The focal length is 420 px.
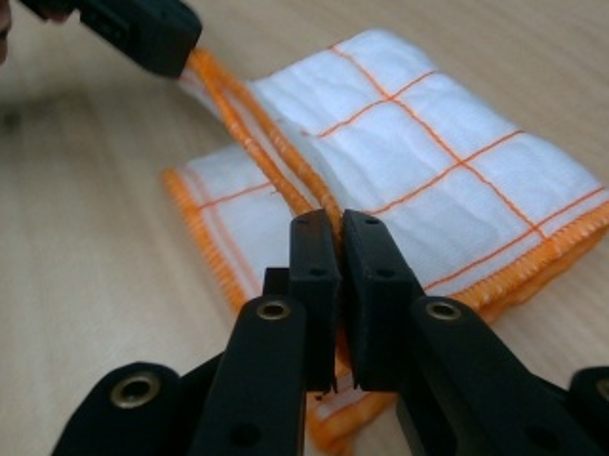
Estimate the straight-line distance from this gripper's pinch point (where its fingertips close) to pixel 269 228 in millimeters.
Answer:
57

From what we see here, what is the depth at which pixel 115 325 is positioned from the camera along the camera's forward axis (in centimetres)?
16.2

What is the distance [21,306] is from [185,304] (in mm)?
71

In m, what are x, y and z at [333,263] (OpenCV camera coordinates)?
(0.006, 0.007, 0.081)

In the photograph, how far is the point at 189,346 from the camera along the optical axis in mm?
155

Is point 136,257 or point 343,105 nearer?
point 136,257

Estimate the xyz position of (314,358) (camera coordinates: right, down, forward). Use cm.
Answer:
(0.2, 2.4, 7.8)

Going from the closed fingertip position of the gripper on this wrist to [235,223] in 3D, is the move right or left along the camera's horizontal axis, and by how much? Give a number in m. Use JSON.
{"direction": "left", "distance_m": 0.033}

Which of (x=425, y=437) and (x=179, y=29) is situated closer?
(x=425, y=437)

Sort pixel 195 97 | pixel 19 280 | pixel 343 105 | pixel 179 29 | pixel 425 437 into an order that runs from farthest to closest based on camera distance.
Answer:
pixel 195 97 → pixel 343 105 → pixel 19 280 → pixel 179 29 → pixel 425 437

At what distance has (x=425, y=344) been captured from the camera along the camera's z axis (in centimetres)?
6.5

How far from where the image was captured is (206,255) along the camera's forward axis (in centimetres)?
16.1

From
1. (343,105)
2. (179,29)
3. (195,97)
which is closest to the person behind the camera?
(179,29)

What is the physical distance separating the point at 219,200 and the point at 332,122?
74 mm

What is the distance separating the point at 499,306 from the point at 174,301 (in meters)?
0.125

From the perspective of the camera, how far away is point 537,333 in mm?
149

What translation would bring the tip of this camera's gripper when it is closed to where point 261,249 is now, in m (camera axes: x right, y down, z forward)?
(-0.022, 0.002, 0.049)

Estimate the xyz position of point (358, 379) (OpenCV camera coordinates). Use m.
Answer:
(0.010, 0.029, 0.081)

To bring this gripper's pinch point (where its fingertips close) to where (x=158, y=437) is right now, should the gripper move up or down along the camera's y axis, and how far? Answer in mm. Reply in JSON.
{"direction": "down", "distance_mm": 19}

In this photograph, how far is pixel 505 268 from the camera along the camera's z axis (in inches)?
6.20

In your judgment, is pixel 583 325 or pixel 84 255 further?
pixel 84 255

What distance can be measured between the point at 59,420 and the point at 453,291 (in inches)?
5.82

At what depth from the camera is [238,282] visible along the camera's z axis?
0.156 m

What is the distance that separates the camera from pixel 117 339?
0.159m

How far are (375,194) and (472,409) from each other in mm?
138

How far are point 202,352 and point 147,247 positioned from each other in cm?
5.7

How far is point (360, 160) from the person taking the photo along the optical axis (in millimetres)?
193
